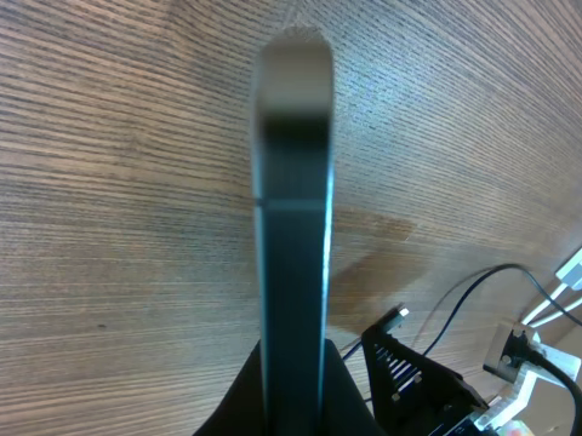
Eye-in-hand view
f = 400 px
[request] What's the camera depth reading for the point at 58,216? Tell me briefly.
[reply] Roughly 15 cm.
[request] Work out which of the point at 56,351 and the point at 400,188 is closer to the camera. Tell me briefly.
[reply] the point at 56,351
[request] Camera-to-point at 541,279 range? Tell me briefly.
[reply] The point at 541,279 sits about 48 cm away.
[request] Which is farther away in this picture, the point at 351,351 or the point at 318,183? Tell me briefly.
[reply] The point at 351,351 is farther.
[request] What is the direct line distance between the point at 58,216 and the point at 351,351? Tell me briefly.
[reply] 27 cm
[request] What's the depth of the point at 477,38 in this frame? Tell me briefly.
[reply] Looks like 19 cm.
